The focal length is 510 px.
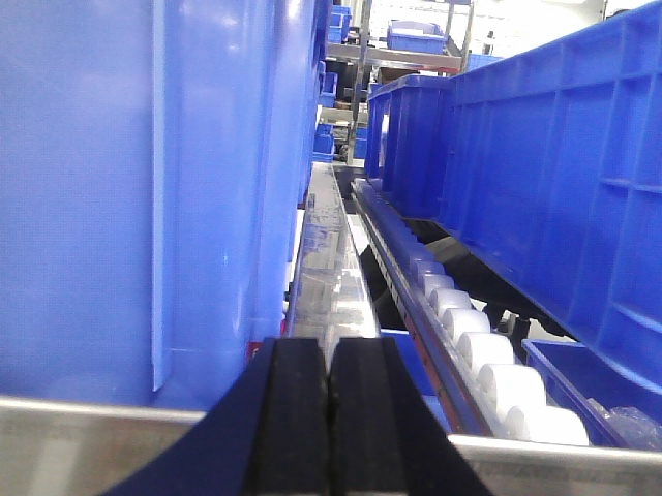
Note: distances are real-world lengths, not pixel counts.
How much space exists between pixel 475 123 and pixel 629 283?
0.257m

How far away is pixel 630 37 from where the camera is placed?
0.230m

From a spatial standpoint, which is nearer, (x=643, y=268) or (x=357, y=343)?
(x=357, y=343)

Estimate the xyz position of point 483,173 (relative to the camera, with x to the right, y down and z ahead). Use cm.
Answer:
(13.4, -4.3, 41.9)

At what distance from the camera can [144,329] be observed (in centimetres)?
18.7

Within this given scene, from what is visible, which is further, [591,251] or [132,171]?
[591,251]

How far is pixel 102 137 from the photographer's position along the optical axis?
0.159 m

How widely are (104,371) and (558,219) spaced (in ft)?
0.788

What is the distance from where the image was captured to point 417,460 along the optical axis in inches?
2.77

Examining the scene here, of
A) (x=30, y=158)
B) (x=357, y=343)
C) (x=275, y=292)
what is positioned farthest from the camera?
(x=275, y=292)

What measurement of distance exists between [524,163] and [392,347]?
280mm

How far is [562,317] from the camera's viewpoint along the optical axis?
270 mm

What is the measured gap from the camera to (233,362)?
0.657 feet

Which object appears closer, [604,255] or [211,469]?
[211,469]

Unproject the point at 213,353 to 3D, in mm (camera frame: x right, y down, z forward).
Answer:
(-40, 49, 198)

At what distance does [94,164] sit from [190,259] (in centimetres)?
4.4

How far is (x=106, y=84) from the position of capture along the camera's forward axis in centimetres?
15.1

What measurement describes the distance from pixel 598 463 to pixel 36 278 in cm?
17.8

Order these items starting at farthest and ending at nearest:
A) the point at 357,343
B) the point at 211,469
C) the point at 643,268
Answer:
the point at 643,268 > the point at 357,343 > the point at 211,469

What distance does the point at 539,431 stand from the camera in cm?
23.9

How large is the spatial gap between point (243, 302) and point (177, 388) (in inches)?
1.65

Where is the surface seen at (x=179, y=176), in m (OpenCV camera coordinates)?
(-0.047, -0.017, 0.175)

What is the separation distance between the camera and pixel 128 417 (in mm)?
153
